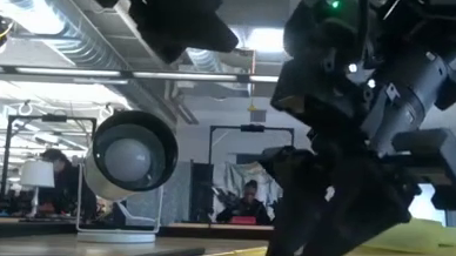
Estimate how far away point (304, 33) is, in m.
0.30
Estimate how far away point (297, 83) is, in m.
0.25
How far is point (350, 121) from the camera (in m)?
0.27
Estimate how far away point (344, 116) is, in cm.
26.0
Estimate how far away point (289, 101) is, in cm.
26.3
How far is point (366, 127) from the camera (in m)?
0.26
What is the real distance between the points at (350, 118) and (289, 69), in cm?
5.3
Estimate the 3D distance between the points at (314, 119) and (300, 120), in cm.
1.4
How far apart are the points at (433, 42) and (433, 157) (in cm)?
16.8
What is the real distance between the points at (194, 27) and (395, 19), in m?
0.16
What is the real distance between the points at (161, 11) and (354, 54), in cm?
13.8
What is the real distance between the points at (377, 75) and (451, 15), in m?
0.07
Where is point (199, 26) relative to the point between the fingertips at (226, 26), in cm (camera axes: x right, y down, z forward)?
-2.2, -1.0, 2.6
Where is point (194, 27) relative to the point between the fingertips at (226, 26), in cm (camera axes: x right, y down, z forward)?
-2.5, -1.0, 2.6
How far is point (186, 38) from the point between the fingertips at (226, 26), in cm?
4.0
